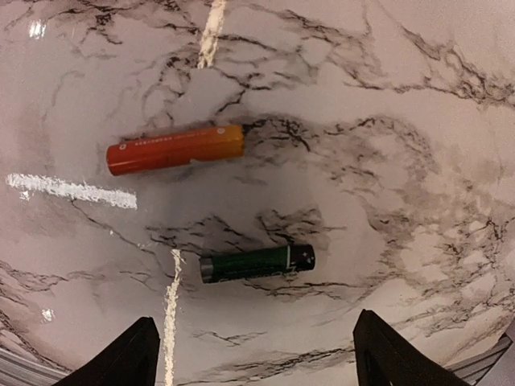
compared to the orange-red battery at pixel 175,149, the dark green battery at pixel 256,263 is more to the right in this shot.
In image terms, the vertical direction the dark green battery at pixel 256,263 must move to reach the orange-red battery at pixel 175,149 is up.
